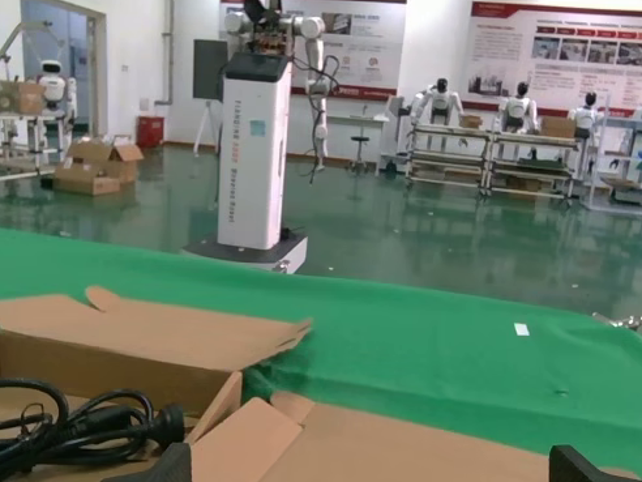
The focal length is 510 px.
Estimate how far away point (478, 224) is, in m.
4.61
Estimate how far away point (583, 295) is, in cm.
314.5
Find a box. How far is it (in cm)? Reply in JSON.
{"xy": [553, 127], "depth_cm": 562.3}
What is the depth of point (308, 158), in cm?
636.5
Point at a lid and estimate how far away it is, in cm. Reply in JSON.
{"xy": [174, 333], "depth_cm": 57.4}
